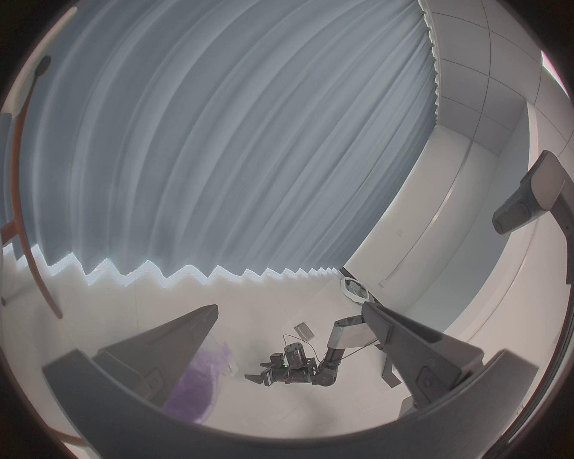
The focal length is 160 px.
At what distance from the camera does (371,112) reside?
739mm

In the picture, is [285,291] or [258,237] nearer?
[258,237]

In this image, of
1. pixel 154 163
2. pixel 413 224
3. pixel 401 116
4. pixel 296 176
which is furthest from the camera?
pixel 413 224

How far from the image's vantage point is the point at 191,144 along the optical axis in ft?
1.451

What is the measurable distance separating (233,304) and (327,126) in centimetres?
102.9

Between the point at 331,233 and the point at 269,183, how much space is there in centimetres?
79.4

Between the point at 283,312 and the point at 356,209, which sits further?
the point at 356,209

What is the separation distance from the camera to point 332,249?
155.3 centimetres

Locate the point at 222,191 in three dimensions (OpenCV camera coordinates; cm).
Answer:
(-27.5, -16.5, 62.0)

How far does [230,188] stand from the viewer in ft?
2.082

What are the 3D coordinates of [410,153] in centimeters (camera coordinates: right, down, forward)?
(143.0, -88.5, 139.5)

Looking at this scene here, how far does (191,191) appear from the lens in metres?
0.482

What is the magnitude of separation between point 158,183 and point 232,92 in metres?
0.405

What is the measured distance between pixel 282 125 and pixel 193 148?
1.178ft

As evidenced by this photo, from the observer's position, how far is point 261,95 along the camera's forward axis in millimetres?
459

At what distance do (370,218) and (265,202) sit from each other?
1434mm

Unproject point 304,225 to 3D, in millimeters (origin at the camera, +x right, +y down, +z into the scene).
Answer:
(113, -28, 1048)

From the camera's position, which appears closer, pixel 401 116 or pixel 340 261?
pixel 401 116

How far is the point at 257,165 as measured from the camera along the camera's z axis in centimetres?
61.8

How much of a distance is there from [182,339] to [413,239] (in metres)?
2.298

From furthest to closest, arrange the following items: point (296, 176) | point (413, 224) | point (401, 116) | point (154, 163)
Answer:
point (413, 224)
point (401, 116)
point (296, 176)
point (154, 163)

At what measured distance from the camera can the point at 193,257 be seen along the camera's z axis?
727 millimetres

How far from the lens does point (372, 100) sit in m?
0.679
